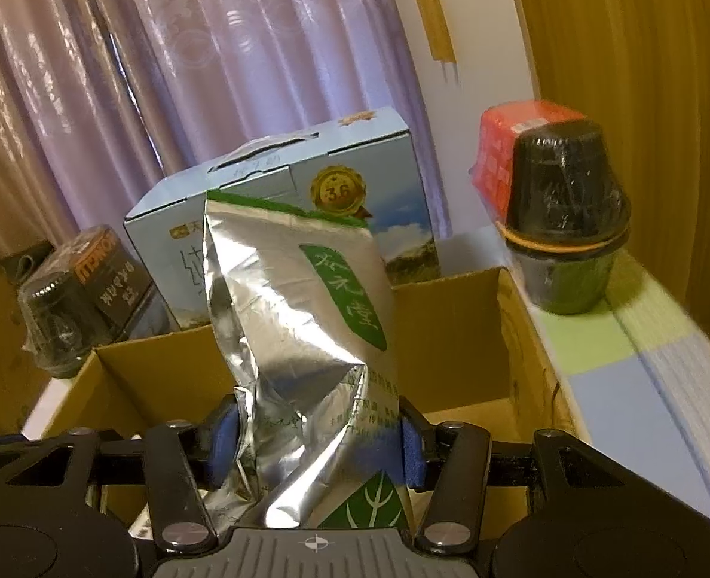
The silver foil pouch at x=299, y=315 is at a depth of 12.0 centimeters.
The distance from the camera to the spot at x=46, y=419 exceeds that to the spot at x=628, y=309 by 8.4 centimeters.
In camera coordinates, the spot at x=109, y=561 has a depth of 4.3 centimeters.
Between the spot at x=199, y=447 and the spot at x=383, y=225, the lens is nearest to the spot at x=199, y=447.
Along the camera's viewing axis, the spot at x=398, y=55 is 116.9 centimeters out.
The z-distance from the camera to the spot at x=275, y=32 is 111.9 centimeters.
